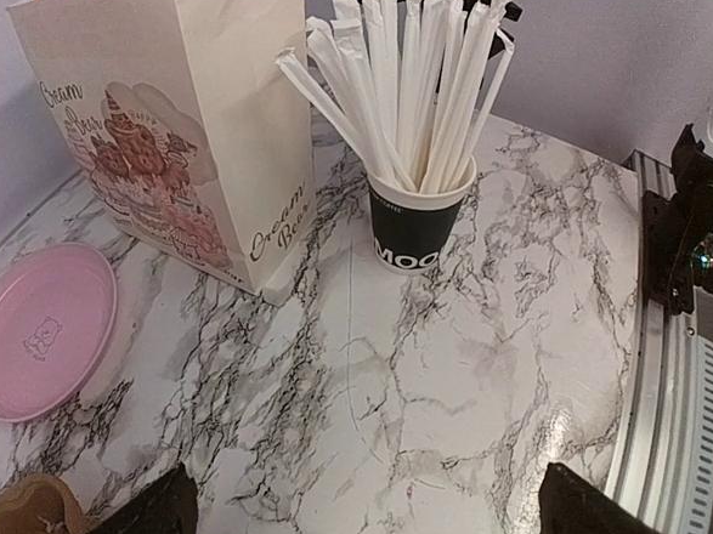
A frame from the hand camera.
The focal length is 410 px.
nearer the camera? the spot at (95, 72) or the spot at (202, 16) spot at (202, 16)
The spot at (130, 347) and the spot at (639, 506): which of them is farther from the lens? spot at (130, 347)
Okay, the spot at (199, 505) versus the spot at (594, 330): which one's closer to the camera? spot at (199, 505)
